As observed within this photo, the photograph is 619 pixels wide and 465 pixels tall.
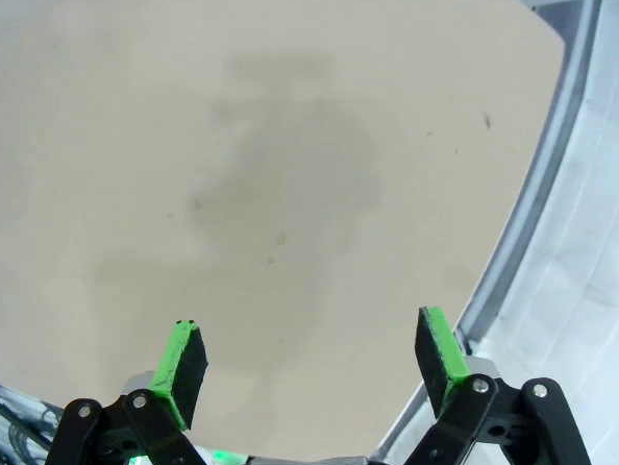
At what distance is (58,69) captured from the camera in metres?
0.245

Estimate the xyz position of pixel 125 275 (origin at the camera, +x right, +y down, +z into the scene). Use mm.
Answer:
(-166, 39, 312)

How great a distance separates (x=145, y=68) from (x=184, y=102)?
0.045 m

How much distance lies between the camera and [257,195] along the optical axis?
1.025ft

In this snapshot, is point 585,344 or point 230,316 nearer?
point 230,316

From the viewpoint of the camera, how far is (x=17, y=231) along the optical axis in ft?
0.913

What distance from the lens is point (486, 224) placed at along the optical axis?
36.4 cm

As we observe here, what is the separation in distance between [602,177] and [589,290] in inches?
15.71

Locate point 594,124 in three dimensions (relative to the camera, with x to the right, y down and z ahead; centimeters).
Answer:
(106.7, -40.5, 108.6)

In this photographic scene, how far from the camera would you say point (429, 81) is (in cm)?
30.7

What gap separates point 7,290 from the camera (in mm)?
292

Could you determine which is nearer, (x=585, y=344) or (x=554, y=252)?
(x=585, y=344)

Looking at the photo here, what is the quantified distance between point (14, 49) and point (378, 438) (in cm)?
59.8

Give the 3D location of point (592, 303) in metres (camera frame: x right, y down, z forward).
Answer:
(0.960, 0.239, 1.011)

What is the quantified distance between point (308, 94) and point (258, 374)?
0.277 m

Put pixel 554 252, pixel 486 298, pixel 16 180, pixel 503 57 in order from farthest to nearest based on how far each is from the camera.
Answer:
pixel 486 298 → pixel 554 252 → pixel 503 57 → pixel 16 180

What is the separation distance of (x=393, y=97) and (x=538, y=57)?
18.1 cm

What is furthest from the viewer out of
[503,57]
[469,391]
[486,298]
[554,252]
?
[486,298]

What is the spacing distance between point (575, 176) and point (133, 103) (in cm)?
143.1

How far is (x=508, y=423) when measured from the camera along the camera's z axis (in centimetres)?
8.5

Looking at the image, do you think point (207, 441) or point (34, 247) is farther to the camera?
point (207, 441)

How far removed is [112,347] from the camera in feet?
1.090

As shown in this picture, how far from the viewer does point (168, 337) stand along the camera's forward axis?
339mm
